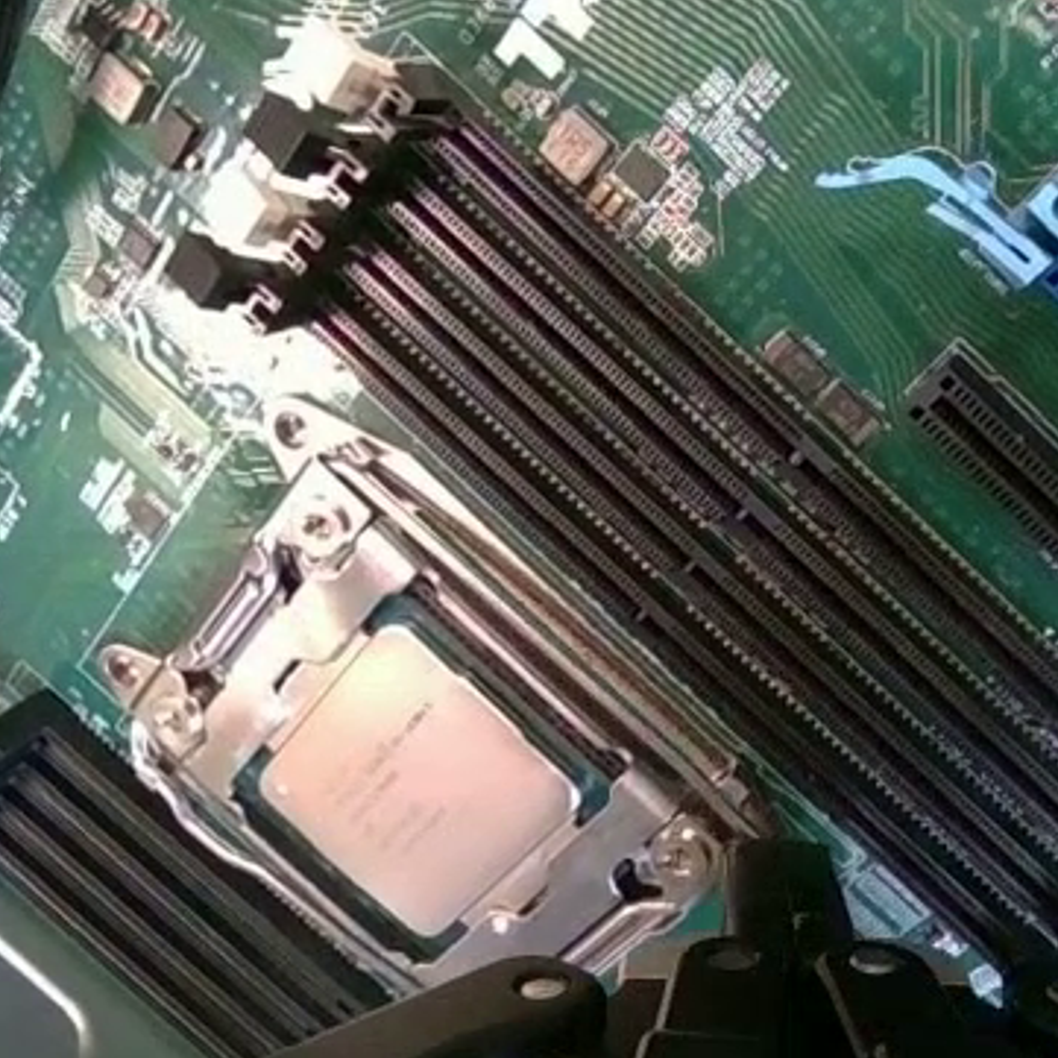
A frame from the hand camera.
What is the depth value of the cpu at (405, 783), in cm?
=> 17.3 cm
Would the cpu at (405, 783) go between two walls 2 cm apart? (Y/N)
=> N
